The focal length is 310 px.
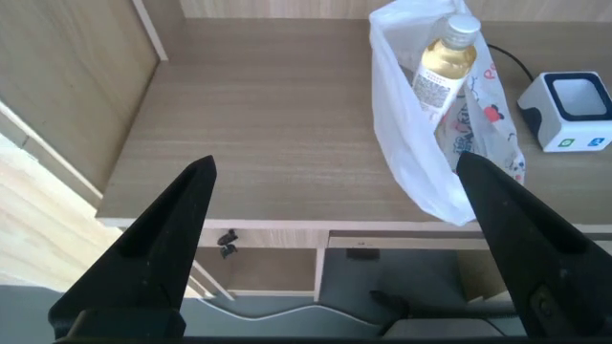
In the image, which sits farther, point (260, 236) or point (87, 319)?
point (260, 236)

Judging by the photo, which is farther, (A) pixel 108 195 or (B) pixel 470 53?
(A) pixel 108 195

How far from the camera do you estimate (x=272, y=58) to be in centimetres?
60.6

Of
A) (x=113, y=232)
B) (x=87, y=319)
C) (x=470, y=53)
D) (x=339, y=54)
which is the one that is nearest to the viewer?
(x=87, y=319)

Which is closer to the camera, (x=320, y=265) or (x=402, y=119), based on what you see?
(x=402, y=119)

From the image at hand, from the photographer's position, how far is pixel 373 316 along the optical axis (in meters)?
1.032

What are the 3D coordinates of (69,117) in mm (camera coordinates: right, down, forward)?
(-303, -82, 401)

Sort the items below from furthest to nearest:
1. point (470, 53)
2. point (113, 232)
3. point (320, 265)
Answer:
point (320, 265) > point (113, 232) > point (470, 53)

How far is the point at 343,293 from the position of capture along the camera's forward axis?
1066 millimetres

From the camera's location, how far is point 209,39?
2.089ft

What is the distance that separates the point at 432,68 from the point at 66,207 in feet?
1.826

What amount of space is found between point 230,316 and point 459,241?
30.79 inches

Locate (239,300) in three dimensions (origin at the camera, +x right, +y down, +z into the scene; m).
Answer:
(-0.218, 0.401, 1.045)

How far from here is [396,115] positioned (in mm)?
405

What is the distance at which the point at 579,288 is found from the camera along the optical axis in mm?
72

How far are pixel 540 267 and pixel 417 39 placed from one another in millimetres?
513

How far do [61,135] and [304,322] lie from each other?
87.1 centimetres

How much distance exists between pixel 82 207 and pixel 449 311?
3.517ft

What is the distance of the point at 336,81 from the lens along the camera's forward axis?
0.573 meters

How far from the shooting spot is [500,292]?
88.2 cm

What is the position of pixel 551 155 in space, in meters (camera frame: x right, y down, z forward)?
(0.384, -0.039, 0.485)

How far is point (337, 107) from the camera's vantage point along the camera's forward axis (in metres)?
0.537

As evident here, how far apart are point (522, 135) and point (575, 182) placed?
3.99 inches
